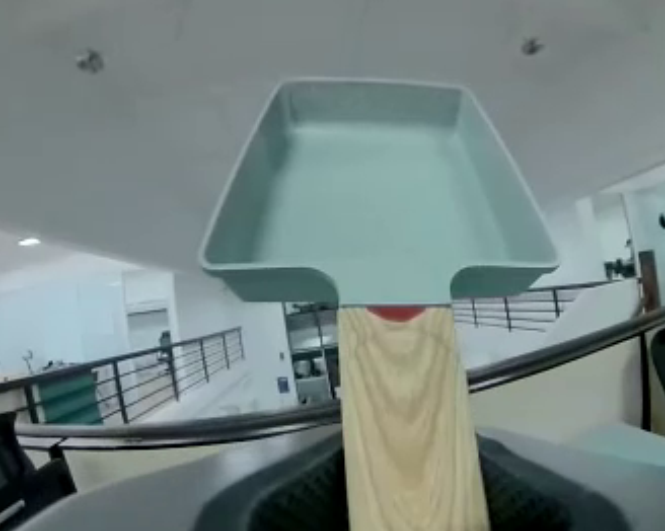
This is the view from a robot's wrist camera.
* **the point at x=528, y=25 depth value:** 209.1 centimetres
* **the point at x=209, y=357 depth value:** 620.0 centimetres
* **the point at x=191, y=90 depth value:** 290.4 centimetres
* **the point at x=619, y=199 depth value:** 370.0 centimetres
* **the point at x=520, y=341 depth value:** 481.2 centimetres
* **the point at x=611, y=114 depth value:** 230.0 centimetres
